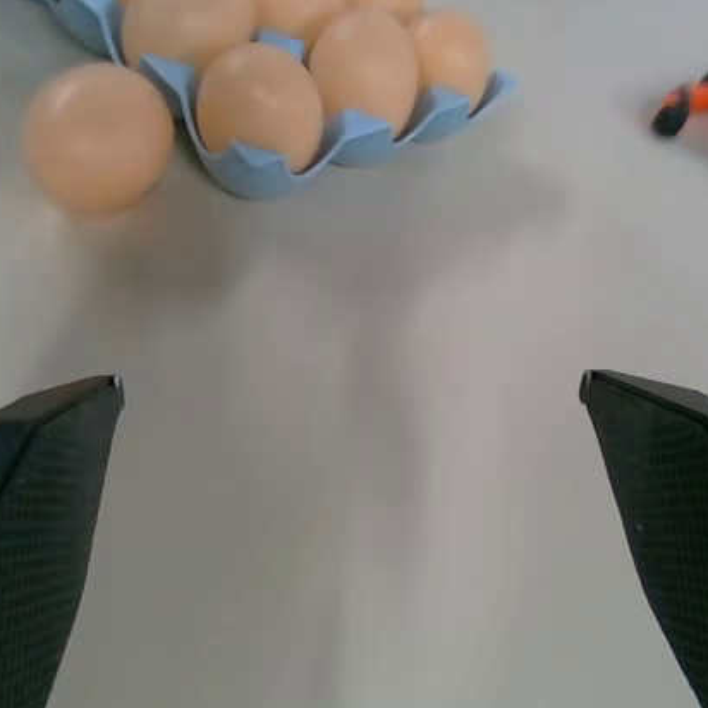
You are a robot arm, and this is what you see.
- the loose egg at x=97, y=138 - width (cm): 4
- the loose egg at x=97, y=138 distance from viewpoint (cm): 19
